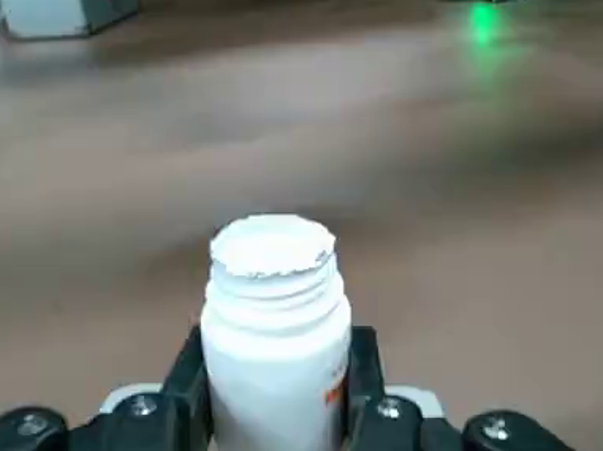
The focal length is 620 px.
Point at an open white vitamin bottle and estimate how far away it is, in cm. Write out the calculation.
Position in the image: (276, 356)
Edge pixels: (203, 354), (347, 354)
Apparent size = 347 - 203 = 144 px
Real size ≈ 3.0 cm
Distance = focal length × real size / apparent size = 620 × 3.0 / 144 = 12.9 cm
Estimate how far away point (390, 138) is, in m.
0.570
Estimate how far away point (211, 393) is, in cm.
13.1
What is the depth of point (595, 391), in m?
0.281
